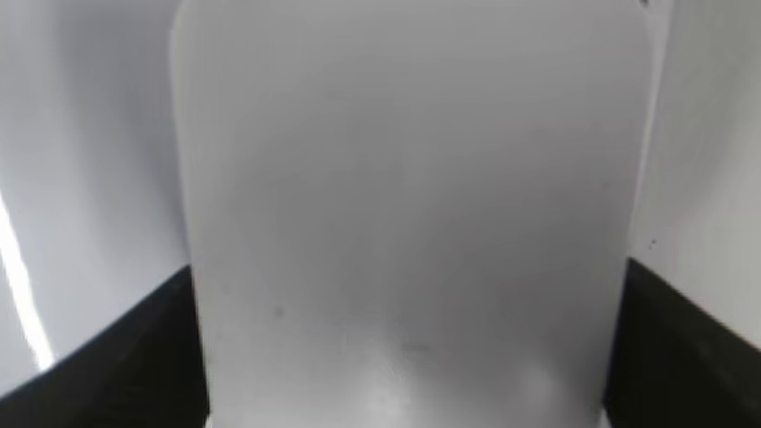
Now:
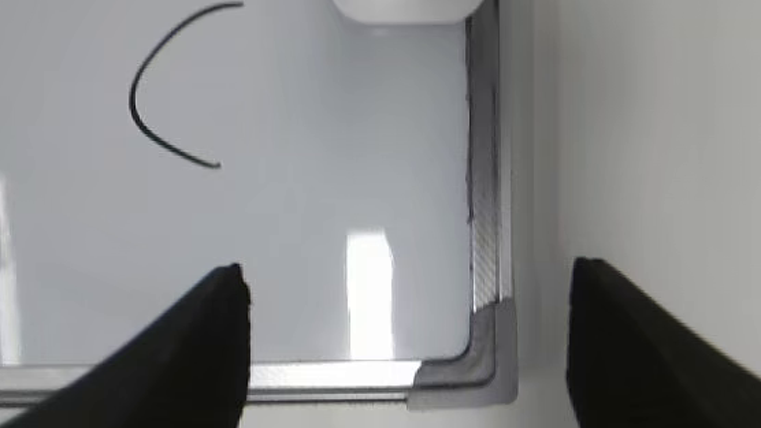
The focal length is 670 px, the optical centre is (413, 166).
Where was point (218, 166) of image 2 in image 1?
out of view
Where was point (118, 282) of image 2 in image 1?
out of view
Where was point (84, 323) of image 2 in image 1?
out of view
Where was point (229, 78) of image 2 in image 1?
out of view
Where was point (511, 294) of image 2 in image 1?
out of view
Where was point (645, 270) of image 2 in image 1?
out of view
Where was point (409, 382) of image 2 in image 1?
out of view
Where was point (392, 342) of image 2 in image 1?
out of view
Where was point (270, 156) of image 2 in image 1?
out of view
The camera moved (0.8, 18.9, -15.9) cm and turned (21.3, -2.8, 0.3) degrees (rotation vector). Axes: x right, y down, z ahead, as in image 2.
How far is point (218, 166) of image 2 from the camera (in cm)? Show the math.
In image 1: out of view, so can't triangulate
Depth ≈ 28.9 cm
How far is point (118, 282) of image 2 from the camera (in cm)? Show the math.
In image 1: out of view, so can't triangulate
Depth ≈ 29.3 cm
